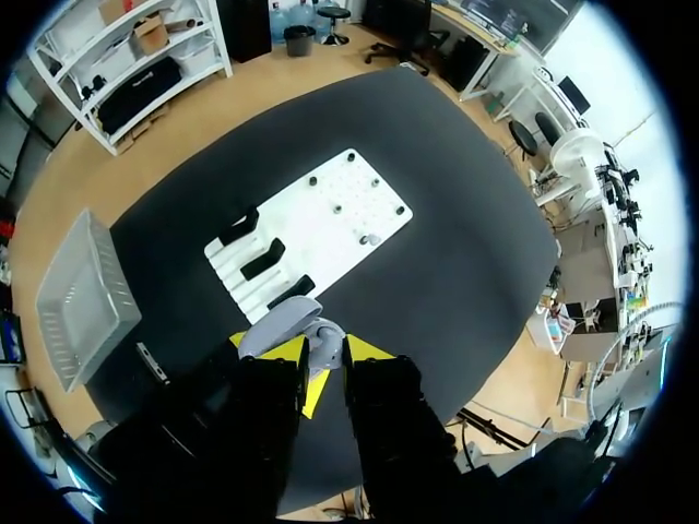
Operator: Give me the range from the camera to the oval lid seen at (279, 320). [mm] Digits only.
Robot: 91
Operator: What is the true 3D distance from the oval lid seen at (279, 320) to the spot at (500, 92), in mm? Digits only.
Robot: 2874
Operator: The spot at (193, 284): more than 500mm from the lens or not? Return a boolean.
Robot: False
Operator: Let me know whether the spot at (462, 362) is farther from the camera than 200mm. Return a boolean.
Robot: True
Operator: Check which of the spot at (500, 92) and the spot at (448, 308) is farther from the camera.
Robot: spot at (500, 92)
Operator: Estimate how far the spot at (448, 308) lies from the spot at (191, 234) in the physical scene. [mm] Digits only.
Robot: 433
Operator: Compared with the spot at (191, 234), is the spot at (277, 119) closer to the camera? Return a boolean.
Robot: False
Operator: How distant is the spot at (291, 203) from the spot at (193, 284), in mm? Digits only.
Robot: 196
